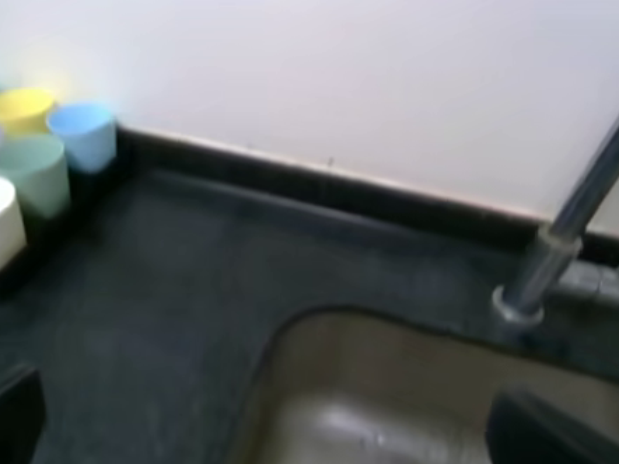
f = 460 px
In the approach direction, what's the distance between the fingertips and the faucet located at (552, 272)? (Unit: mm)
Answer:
275 millimeters
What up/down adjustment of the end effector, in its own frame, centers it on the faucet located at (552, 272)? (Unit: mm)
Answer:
down 139 millimeters
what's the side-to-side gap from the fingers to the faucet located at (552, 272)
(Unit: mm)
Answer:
right 247 millimeters
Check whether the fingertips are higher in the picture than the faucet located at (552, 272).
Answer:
no
